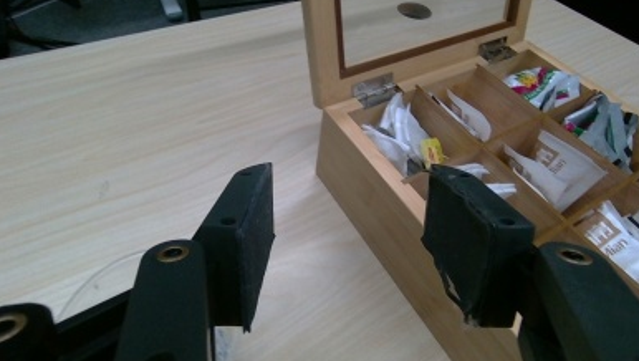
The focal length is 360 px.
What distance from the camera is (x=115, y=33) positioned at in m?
1.509

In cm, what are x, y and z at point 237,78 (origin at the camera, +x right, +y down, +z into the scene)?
(-8.9, -11.1, 39.0)

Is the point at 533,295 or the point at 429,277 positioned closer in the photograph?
the point at 533,295

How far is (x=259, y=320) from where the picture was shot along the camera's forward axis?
0.237 meters

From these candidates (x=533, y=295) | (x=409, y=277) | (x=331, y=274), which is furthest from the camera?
(x=331, y=274)

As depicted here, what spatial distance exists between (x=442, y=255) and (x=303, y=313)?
0.169m

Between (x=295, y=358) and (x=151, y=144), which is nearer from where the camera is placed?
(x=295, y=358)

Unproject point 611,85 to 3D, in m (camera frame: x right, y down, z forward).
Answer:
(0.359, -0.117, 0.434)

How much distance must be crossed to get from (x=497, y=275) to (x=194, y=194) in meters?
0.259

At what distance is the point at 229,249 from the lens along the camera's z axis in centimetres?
7.4

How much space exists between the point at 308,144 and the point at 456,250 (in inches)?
10.16

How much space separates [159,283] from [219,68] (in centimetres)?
37.5

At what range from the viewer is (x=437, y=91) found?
29.7 cm

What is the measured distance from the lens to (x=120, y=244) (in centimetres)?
26.3

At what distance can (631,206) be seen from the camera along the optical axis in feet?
0.781

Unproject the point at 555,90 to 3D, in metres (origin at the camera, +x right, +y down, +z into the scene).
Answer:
(0.199, -0.076, 0.299)

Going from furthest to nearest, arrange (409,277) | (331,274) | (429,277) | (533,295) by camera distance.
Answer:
(331,274) → (409,277) → (429,277) → (533,295)

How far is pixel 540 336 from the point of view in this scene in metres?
0.068

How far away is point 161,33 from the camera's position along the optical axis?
1.419ft

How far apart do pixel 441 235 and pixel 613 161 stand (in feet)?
0.747

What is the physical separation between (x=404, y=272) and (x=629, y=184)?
160mm

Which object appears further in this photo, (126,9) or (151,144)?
(126,9)

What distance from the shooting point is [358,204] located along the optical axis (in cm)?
26.5
